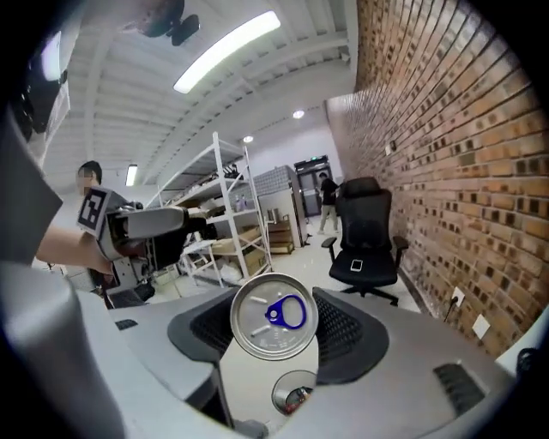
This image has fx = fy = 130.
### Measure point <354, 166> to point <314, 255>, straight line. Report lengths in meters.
around 2.46 m

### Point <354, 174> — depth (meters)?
around 3.00 m

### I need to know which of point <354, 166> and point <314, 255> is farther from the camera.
point <354, 166>

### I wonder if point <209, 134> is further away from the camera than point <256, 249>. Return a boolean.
true

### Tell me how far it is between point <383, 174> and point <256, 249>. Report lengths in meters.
around 1.96 m

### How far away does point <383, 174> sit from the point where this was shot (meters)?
around 1.32 m

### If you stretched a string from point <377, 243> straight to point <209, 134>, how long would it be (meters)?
around 3.13 m

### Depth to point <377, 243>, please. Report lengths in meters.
around 0.99 m

